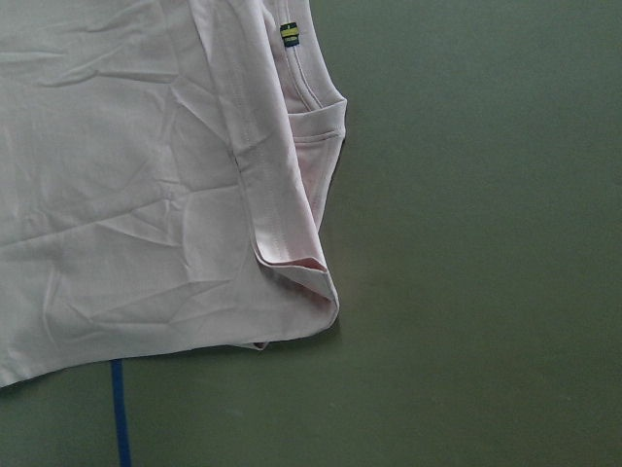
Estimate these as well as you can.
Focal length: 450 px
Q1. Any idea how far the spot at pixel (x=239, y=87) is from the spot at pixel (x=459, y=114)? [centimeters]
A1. 15.1

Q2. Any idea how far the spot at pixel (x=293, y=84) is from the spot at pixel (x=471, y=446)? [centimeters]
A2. 26.1

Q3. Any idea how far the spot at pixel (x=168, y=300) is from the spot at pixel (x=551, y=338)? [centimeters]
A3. 25.5

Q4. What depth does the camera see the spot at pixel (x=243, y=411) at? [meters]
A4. 0.313

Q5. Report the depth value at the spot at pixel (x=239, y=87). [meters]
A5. 0.319

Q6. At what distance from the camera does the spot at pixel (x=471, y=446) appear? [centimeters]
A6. 27.3

